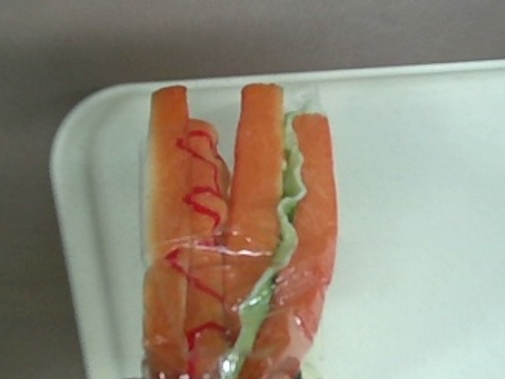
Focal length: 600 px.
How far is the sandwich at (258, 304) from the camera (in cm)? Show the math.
Real size ≈ 3.7 cm
Edge pixels: (145, 304), (322, 304)
Apparent size = 322 - 145 = 177 px
Distance from the camera = focal length * real size / apparent size = 600 * 3.7 / 177 = 12.5 cm
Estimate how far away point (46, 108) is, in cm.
24.3
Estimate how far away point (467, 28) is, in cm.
24.3
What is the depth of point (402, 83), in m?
0.247
